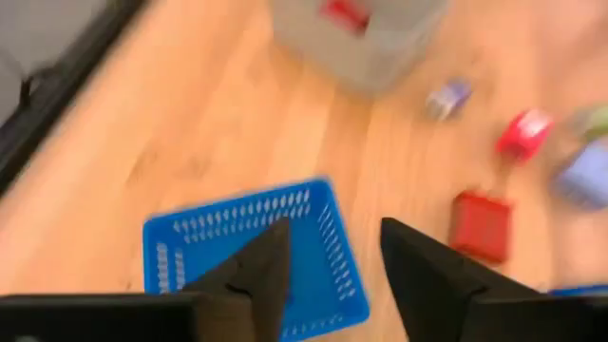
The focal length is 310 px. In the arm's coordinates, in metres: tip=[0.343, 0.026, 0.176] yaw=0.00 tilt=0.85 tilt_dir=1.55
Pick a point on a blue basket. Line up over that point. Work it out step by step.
Blue basket: pixel (195, 237)
Where the gripper would land: (314, 296)
Offset right in the picture ≈ -0.108 m
Offset up in the picture ≈ 0.049 m
Picture right, in the arm's axes = (cos(yaw), sin(yaw)) = (cos(0.00), sin(0.00)) = (1.000, 0.000)
Picture up, in the arm's axes = (-sin(yaw), cos(yaw)) = (0.000, 1.000)
Move = offset right * picture right + offset up * picture up = -0.108 * (1.000, 0.000) + 0.049 * (0.000, 1.000) = (-0.108, 0.049) m
Target = tip + move = (0.343, 0.026) + (-0.108, 0.049) = (0.235, 0.075) m
Length of the move = sqrt((-0.108)^2 + 0.049^2) = 0.119 m
Lined up to begin with (within 0.02 m)? 0.119 >= 0.02, so no
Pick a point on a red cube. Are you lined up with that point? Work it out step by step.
Red cube: pixel (480, 213)
Where the gripper would land: (314, 296)
Offset right in the picture ≈ 0.150 m
Offset up in the picture ≈ 0.067 m
Picture right, in the arm's axes = (cos(yaw), sin(yaw)) = (cos(0.00), sin(0.00)) = (1.000, 0.000)
Picture up, in the arm's axes = (-sin(yaw), cos(yaw)) = (0.000, 1.000)
Move = offset right * picture right + offset up * picture up = 0.150 * (1.000, 0.000) + 0.067 * (0.000, 1.000) = (0.150, 0.067) m
Target = tip + move = (0.343, 0.026) + (0.150, 0.067) = (0.493, 0.093) m
Length of the move = sqrt(0.150^2 + 0.067^2) = 0.164 m
Lined up (within 0.02 m)? 0.164 >= 0.02, so no
